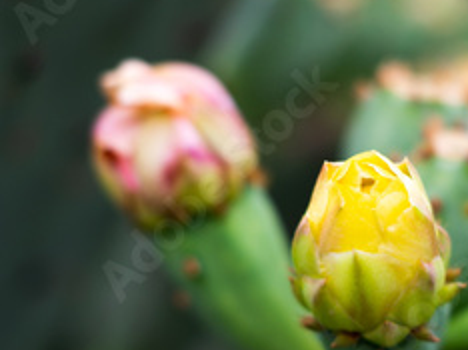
Q1. Determine the physical width of the pink flower bud at (171, 143). Use a full sentence.
A1. Width-wise, the pink flower bud at (171, 143) comes in at 37 millimetres.

